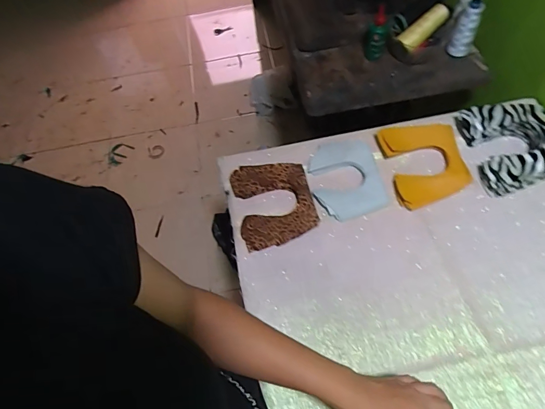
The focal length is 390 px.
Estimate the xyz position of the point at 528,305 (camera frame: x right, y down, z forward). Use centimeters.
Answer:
(37.7, 14.8, 57.0)

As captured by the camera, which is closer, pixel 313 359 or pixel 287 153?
pixel 313 359

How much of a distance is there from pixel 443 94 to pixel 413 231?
1.169 feet

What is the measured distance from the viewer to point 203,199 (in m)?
1.599

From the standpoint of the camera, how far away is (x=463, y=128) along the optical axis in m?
0.695

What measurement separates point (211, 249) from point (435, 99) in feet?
3.124

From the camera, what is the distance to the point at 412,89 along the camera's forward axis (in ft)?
2.734

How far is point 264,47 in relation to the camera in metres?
2.086

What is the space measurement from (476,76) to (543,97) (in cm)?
15.6

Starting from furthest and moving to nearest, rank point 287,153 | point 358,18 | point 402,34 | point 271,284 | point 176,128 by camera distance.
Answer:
point 176,128 → point 358,18 → point 402,34 → point 287,153 → point 271,284

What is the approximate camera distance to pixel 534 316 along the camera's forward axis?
56.0 cm

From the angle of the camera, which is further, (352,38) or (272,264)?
(352,38)

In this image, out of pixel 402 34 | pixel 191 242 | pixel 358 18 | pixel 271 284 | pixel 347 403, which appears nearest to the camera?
pixel 347 403

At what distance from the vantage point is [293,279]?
24.46 inches

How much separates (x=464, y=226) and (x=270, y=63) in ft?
5.584

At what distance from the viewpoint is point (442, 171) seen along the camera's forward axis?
2.208ft

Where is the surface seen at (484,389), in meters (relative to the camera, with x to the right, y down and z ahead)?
(0.287, 0.250, 0.524)

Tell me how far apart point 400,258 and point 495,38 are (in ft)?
1.758

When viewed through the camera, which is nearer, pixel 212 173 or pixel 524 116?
pixel 524 116

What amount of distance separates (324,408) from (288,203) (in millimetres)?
320

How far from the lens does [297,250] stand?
0.643 metres

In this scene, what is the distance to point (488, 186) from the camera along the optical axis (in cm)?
66.3

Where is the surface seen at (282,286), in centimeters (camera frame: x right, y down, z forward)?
(1.5, 13.1, 61.7)
